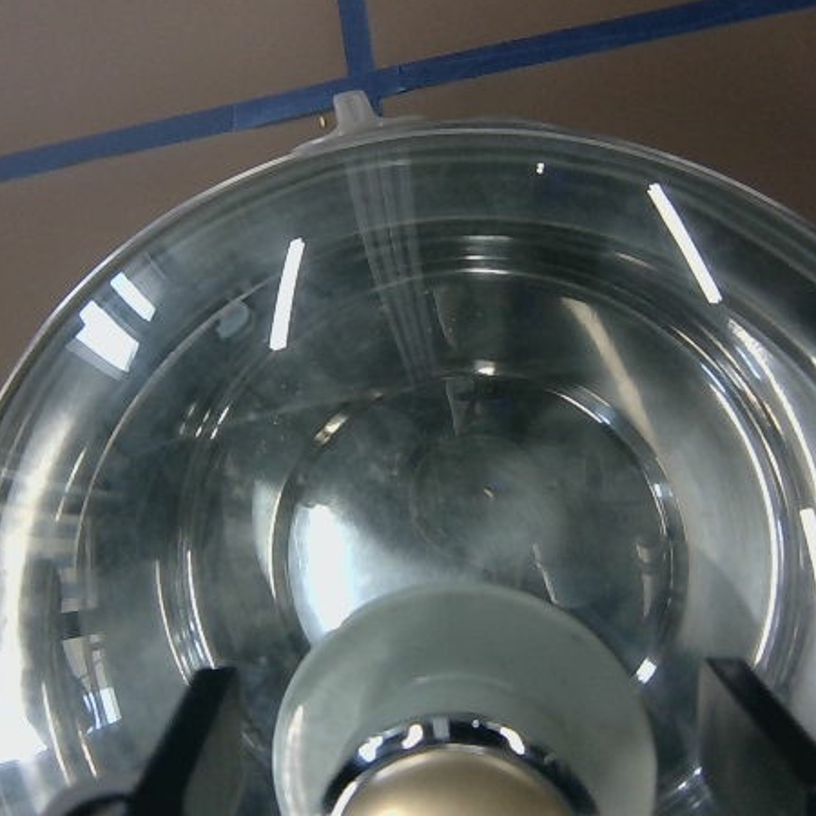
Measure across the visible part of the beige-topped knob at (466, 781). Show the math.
Real size ~ 2.8 cm
Edge pixels: (359, 781), (546, 781)
Size in the image = 546 - 359 = 187 px
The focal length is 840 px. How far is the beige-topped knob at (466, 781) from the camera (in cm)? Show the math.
Depth = focal length * real size / size in the image = 840 * 2.8 / 187 = 12.6 cm
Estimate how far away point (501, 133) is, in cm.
17.5
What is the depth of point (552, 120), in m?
0.299
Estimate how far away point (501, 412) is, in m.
0.272
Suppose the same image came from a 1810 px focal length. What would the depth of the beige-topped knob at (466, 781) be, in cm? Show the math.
Depth = focal length * real size / size in the image = 1810 * 2.8 / 187 = 27.1 cm
